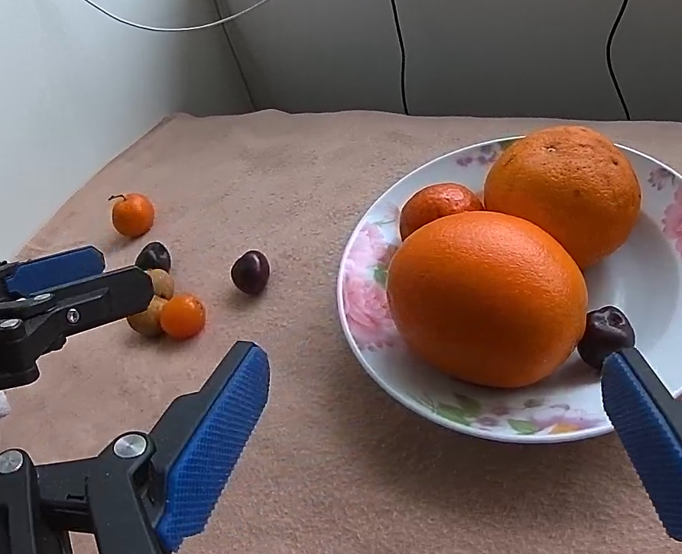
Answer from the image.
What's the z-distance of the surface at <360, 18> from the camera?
Approx. 45.6 cm.
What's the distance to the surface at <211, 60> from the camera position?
Approx. 57.1 cm.
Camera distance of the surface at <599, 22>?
Approx. 33.2 cm.
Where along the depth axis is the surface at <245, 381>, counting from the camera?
Approx. 10.6 cm.
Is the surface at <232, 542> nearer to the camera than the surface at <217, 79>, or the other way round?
The surface at <232, 542>.
